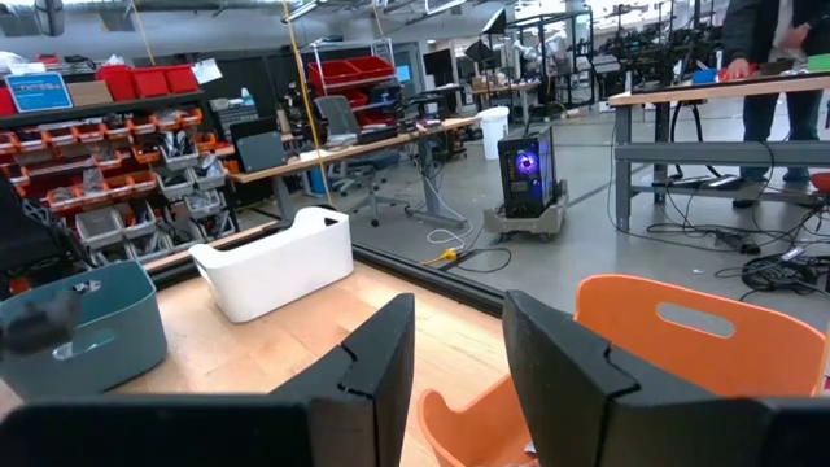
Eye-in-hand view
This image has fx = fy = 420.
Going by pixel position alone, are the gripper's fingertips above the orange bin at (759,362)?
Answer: Yes.
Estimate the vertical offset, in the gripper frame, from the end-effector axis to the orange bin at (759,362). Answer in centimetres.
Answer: Down by 10.4 cm.
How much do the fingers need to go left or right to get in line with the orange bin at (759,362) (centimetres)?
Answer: Right by 19.6 cm.
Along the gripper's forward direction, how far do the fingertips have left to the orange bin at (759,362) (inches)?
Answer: 4.5 in.
